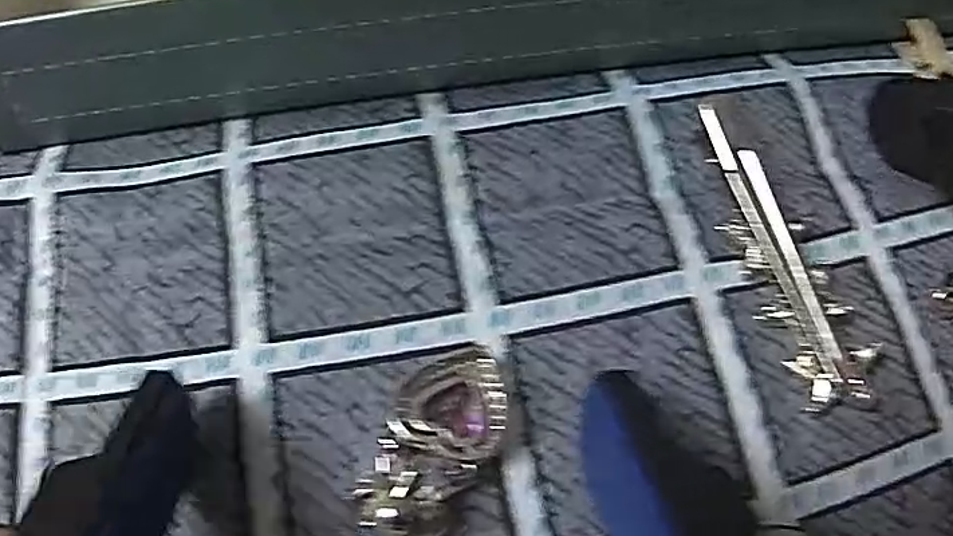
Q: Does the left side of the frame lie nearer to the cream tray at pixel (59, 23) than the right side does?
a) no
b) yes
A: b
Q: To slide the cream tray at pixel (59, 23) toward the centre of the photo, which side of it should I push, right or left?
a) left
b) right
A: a
